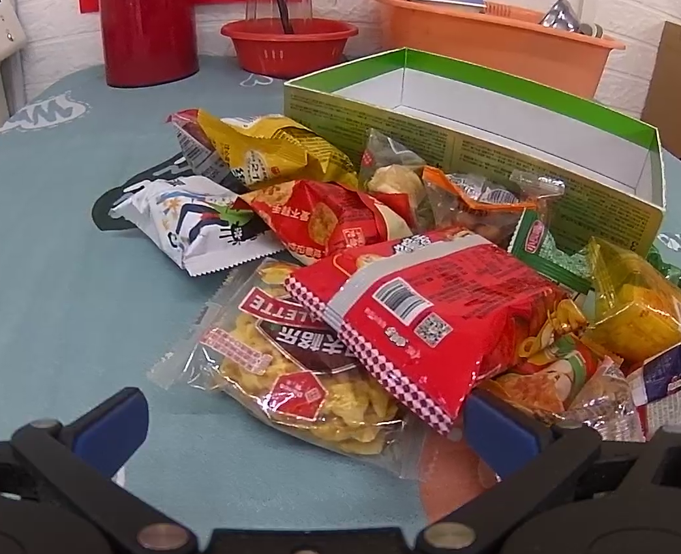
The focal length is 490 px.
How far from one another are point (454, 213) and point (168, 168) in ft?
0.778

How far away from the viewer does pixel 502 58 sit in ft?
1.625

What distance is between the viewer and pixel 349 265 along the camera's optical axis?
0.200 m

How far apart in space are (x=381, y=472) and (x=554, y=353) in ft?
0.297

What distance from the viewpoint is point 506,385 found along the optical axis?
0.181 metres

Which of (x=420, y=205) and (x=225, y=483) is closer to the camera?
(x=225, y=483)

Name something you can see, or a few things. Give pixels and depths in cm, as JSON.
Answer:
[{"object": "red bowl", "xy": [288, 42], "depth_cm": 54.0}, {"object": "empty green box", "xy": [477, 146], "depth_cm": 28.0}, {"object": "red bag", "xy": [432, 316], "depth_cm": 17.5}, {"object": "orange tub", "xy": [490, 35], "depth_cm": 47.4}]

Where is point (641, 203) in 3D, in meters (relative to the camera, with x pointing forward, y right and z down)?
(0.238, 0.173, -0.042)

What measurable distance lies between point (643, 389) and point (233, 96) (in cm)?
50.5

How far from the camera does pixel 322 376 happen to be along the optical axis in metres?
0.186

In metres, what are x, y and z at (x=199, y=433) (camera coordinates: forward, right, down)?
(0.191, -0.059, 0.066)

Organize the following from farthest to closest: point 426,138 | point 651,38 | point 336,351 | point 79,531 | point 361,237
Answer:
point 651,38, point 426,138, point 361,237, point 336,351, point 79,531

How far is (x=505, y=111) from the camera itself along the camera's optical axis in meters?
0.453

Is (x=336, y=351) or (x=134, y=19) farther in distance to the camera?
(x=134, y=19)

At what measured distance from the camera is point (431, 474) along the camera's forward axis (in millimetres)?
181

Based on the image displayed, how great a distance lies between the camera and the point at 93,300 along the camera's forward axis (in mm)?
247

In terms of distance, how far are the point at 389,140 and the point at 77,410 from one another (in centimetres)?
23.2

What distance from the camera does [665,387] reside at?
0.181 meters
